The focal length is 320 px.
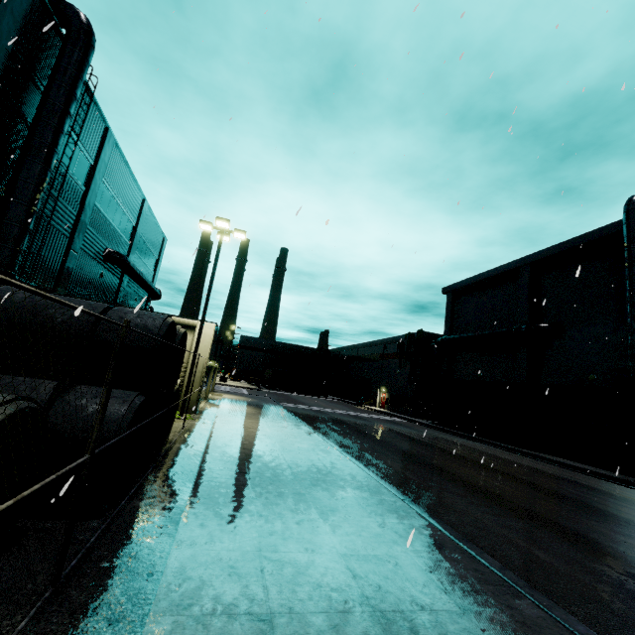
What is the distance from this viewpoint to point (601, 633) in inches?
175

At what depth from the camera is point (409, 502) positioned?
7.79 m

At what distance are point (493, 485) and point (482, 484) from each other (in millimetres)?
492

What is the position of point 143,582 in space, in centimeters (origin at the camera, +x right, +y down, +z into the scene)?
(-216, 329, 394)

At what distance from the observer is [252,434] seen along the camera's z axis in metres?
13.5

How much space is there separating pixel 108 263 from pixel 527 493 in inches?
1045

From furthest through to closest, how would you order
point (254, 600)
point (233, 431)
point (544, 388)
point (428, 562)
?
point (544, 388) > point (233, 431) > point (428, 562) > point (254, 600)

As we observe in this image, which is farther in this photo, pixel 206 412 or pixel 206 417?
pixel 206 412

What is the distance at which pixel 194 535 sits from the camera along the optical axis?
487cm

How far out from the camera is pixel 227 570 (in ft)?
13.6

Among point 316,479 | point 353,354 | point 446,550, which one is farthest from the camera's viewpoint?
point 353,354

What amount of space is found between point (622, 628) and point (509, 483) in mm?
9023

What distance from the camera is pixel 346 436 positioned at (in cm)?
1855

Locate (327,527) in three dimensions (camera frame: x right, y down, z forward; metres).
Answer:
(0.19, 3.85, 5.83)

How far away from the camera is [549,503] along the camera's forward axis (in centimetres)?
1073

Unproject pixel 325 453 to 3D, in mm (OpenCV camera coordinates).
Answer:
(314, 5082, 11828)

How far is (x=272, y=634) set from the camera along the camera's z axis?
3.23 meters

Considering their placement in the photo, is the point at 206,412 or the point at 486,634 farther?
the point at 206,412

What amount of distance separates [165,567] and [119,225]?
24.5m

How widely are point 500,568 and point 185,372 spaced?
52.5ft

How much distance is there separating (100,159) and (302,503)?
68.4ft

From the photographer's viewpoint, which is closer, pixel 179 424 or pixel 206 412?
pixel 179 424

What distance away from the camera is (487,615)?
4039 mm
